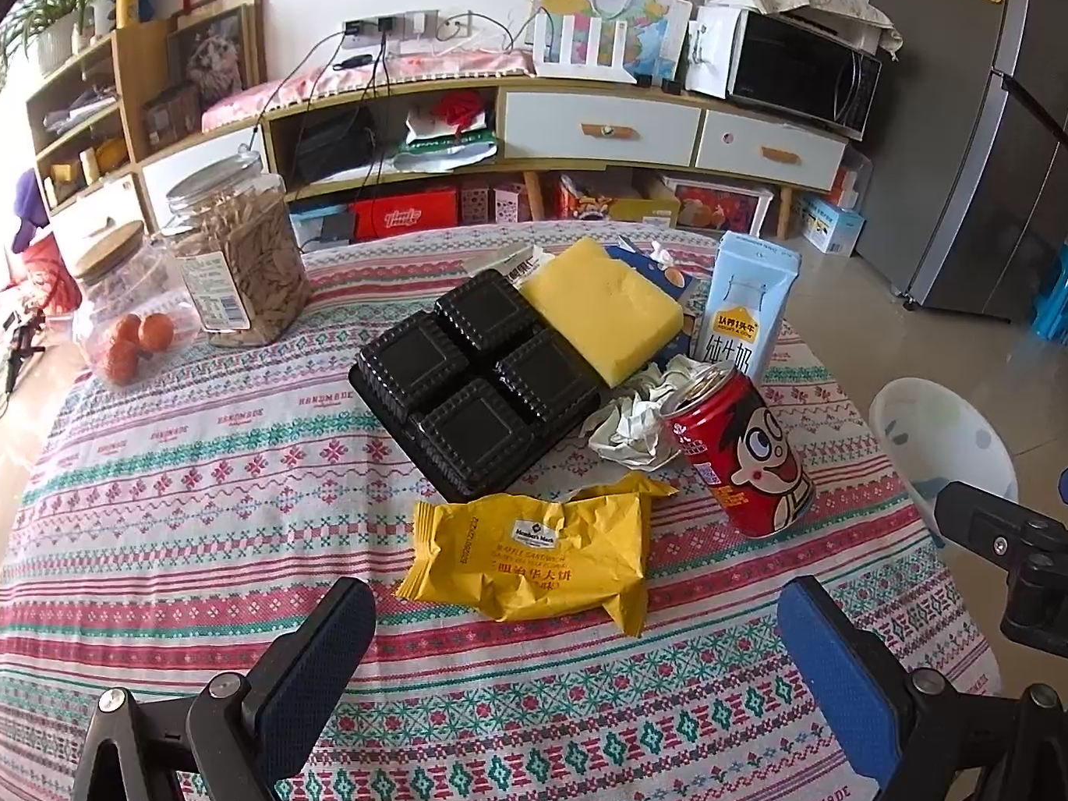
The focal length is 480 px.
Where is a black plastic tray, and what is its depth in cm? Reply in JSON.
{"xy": [470, 378], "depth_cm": 27.9}
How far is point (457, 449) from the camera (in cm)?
25.7
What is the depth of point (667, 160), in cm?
113.7
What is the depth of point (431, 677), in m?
0.21
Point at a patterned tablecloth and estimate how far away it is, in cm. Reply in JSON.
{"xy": [205, 511], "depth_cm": 25.0}
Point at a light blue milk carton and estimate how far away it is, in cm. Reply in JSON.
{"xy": [744, 308], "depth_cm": 28.8}
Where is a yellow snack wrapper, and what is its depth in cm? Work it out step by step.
Location: (528, 554)
Endpoints: (413, 530), (648, 556)
Size in the image = sqrt((648 - 413)**2 + (556 - 530)**2) = 236 px
Physical size ~ 10.4 cm
Depth = focal length * physical size / size in the image = 480 * 10.4 / 236 = 21.2 cm
